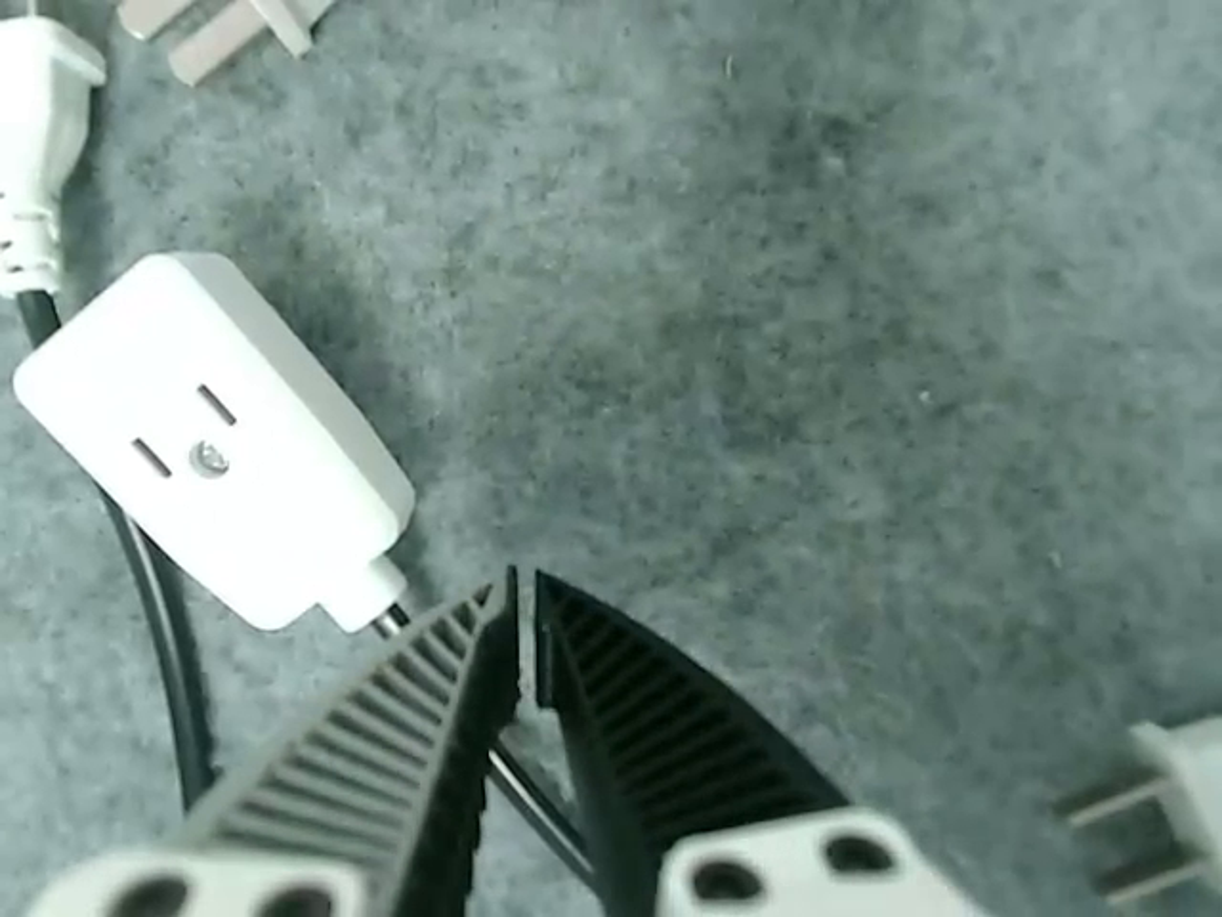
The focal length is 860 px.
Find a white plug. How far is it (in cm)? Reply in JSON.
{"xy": [180, 390], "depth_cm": 11.5}
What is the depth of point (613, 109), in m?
0.13
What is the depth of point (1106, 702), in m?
0.13
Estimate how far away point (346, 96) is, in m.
0.14
